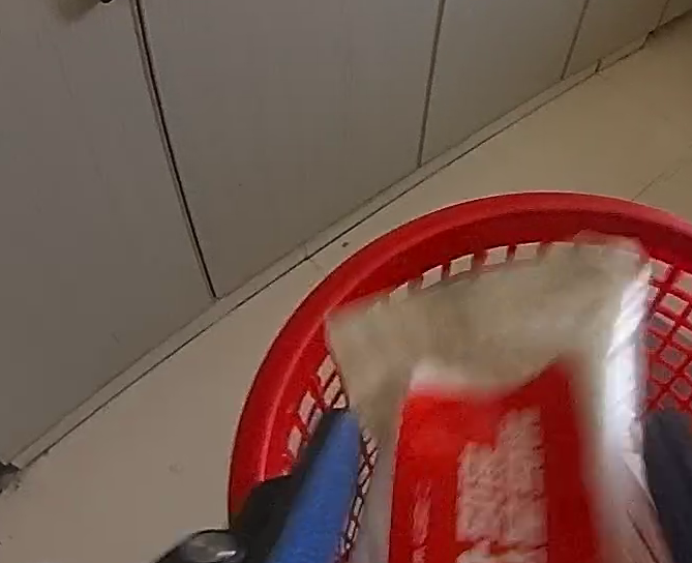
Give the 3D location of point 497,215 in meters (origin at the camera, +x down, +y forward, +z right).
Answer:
(-0.022, 0.206, 0.050)

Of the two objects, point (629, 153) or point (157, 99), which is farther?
point (629, 153)

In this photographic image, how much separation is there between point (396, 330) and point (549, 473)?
2.01 inches

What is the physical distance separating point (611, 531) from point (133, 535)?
0.802m

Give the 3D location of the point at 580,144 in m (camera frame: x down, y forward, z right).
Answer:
(-0.262, 1.125, 0.438)

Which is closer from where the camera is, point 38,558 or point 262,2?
point 262,2

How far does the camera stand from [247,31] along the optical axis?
0.591m

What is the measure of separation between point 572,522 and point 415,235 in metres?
0.128

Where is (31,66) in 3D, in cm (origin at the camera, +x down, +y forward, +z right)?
(-16.6, 45.7, -26.7)

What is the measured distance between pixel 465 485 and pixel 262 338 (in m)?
0.822

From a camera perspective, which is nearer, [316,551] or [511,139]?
[316,551]

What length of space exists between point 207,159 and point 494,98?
0.554 m

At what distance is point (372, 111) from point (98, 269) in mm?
406

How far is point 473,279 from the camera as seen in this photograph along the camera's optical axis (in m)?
0.133

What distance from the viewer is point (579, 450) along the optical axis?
91 mm

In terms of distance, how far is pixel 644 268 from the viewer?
0.117 metres

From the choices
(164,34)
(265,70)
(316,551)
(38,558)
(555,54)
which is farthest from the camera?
(555,54)

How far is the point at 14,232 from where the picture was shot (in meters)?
0.557

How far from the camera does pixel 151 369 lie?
87.9 cm

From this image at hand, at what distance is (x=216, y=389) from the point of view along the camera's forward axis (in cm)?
86.5

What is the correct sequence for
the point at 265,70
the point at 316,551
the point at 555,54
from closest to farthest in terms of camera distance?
1. the point at 316,551
2. the point at 265,70
3. the point at 555,54

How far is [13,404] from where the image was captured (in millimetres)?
705

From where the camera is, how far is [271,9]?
58.7 cm
